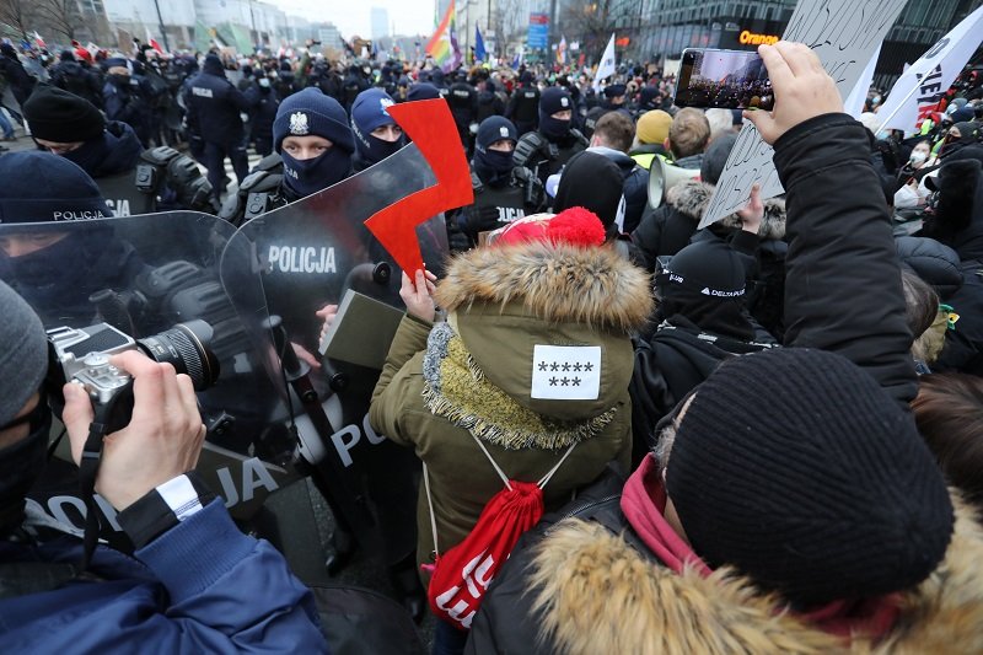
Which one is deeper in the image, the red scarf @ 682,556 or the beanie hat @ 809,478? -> The red scarf.
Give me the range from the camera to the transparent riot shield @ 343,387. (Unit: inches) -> About 48.4in.
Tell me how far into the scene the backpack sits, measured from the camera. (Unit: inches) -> About 35.4in.
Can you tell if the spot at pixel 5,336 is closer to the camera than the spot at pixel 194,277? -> Yep.
